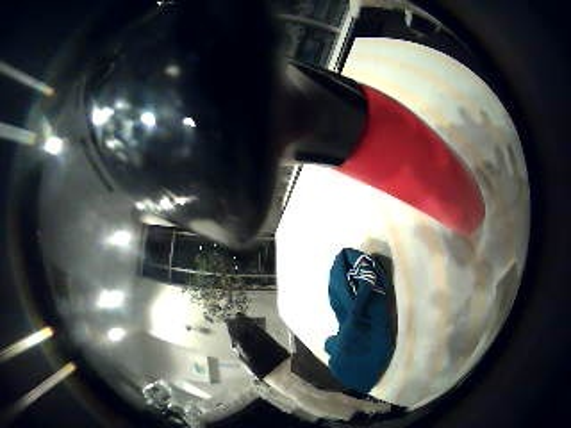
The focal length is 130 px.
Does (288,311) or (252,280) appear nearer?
(288,311)

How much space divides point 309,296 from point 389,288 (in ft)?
1.39

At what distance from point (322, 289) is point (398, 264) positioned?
326 millimetres

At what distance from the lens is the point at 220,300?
1.89 m

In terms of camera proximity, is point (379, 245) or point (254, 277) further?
point (254, 277)

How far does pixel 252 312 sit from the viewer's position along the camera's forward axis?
8.835 feet

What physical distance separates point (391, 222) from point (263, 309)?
3564mm

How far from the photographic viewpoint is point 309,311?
51.4 cm

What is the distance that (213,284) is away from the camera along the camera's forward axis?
2.03 meters

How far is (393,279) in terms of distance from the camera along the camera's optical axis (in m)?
0.19

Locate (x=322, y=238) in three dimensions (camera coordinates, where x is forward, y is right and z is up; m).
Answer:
(0.489, 0.143, -0.098)

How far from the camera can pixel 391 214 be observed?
0.705 ft

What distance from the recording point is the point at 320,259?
0.49m

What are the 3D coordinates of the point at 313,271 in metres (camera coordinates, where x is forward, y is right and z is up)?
(0.533, 0.124, -0.254)

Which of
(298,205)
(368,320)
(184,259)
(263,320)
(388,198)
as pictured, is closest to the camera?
(368,320)

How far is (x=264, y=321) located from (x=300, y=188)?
3358 millimetres

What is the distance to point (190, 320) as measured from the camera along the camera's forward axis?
85.05 inches

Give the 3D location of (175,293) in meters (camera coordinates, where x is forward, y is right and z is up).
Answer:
(2.433, -2.701, -2.041)

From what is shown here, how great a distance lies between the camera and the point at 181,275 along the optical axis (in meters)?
2.80

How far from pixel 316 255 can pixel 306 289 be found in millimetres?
207

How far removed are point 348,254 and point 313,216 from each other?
1.233ft

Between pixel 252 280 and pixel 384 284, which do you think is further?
pixel 252 280

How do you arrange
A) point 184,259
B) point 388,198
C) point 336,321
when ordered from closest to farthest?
point 388,198, point 336,321, point 184,259
